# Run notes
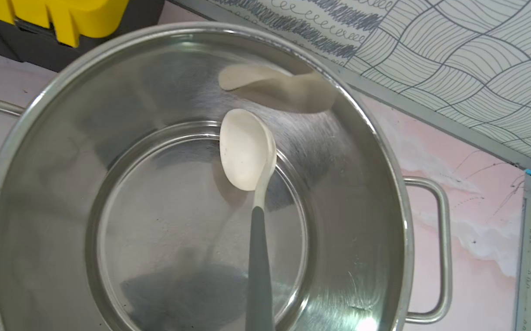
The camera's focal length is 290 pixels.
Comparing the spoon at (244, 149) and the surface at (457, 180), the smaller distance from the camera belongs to the spoon at (244, 149).
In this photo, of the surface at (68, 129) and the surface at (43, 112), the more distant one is the surface at (68, 129).
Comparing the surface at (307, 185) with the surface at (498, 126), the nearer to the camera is the surface at (307, 185).
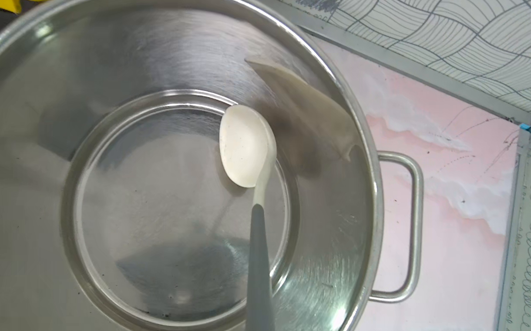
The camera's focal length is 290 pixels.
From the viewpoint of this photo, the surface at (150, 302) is 30.2 cm away.
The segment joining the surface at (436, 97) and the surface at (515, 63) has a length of 10.2 cm.
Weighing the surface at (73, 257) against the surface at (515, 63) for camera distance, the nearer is the surface at (73, 257).
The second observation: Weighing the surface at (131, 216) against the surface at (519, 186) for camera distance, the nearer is the surface at (131, 216).
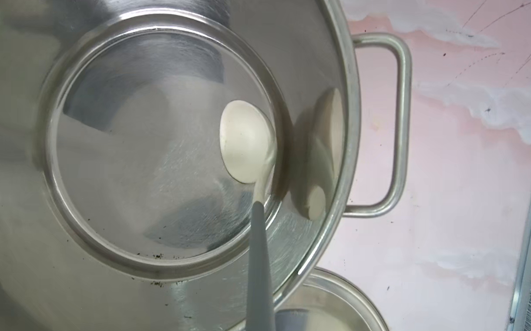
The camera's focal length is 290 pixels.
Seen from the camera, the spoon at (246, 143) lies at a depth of 27.3 cm.
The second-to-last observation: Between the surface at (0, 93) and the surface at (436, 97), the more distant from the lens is the surface at (436, 97).
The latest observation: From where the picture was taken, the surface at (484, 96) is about 37.5 cm away.
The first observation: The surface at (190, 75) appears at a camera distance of 24.6 cm.
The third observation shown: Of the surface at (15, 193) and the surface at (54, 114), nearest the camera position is the surface at (15, 193).
